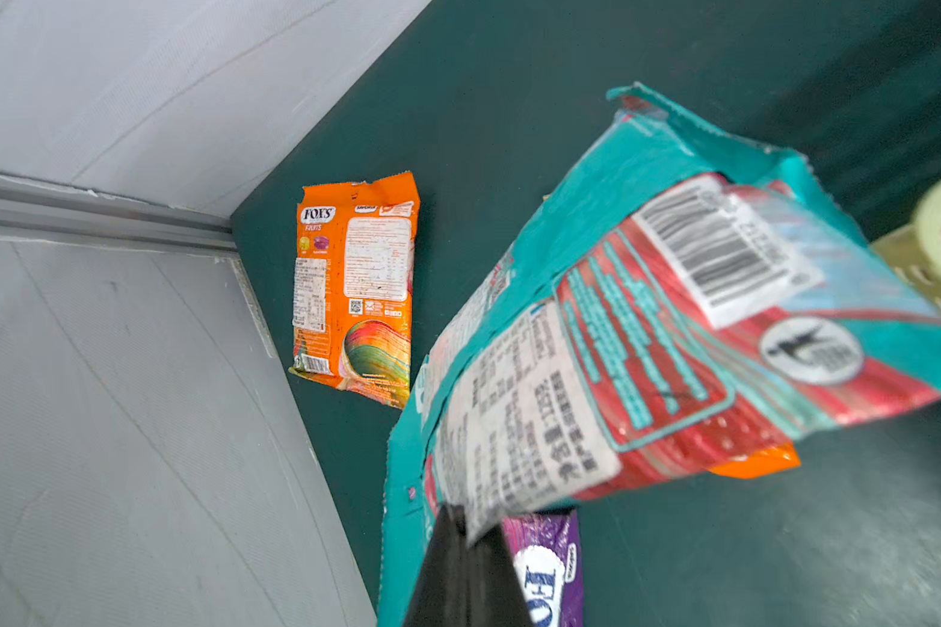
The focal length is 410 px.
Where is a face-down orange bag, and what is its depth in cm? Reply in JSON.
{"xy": [357, 289], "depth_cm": 33.2}
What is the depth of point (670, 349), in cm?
6.2
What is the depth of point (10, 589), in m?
0.227
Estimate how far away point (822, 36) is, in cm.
22.1
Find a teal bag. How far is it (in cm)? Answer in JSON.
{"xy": [678, 326], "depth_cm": 6.3}
